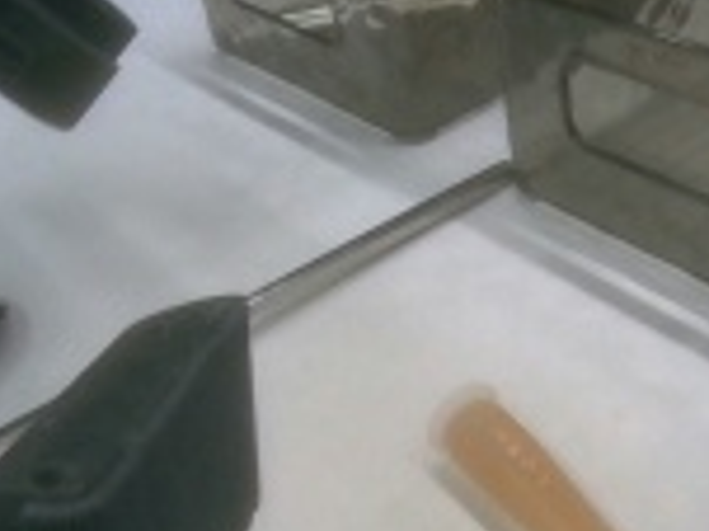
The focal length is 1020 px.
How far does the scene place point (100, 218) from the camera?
0.384 meters

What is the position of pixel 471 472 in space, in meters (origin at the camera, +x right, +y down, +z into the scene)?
(0.029, 0.050, 0.243)

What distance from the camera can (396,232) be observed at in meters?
0.343

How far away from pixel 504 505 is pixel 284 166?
195 millimetres

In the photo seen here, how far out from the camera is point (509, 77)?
1.059 ft

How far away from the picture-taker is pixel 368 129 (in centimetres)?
40.5

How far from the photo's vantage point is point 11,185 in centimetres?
41.3

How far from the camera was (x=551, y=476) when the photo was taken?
23.3 centimetres

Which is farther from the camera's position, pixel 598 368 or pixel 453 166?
pixel 453 166

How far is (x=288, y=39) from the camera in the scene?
0.426m

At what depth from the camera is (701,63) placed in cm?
25.0

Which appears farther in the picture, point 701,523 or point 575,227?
point 575,227

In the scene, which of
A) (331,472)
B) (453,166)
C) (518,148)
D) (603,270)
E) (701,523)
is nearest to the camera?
(701,523)

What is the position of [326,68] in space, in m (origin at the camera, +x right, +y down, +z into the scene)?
(-0.010, -0.078, 0.411)

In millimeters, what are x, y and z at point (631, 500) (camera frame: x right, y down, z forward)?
(66, 56, 235)

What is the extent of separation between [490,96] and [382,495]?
0.196m

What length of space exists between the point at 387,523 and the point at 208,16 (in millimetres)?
297

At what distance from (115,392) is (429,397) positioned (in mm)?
203

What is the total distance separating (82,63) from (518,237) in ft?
0.463

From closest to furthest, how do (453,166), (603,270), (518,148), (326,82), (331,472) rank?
(331,472) < (603,270) < (518,148) < (453,166) < (326,82)

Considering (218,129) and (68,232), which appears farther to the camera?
(218,129)

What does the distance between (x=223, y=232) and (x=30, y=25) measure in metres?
0.111

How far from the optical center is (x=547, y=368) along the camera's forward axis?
0.278 metres
